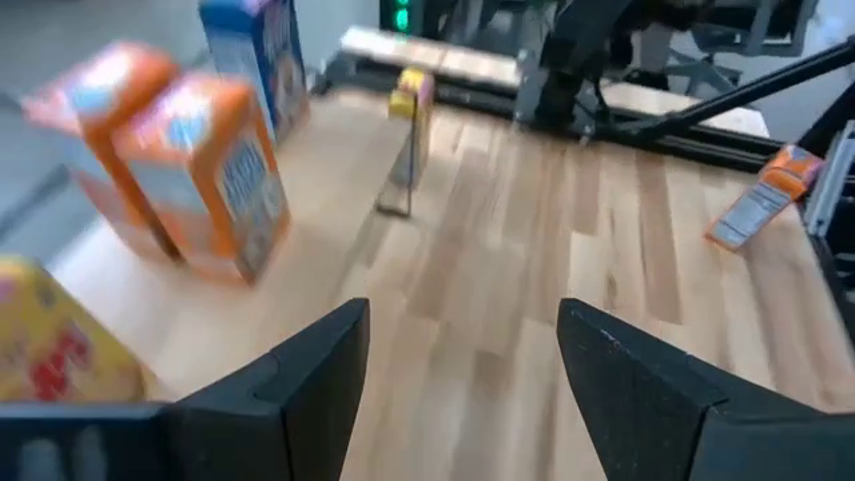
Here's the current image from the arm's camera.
The yellow box at (67, 365) is out of line with the gripper, and to fix that it must be moved in the image to the right.
Along the image's vertical axis, the orange box at (194, 147) is displaced from the yellow box at (67, 365) in this direction: up.
In image terms, to be aligned with the gripper, the orange box at (194, 147) must travel to the right.
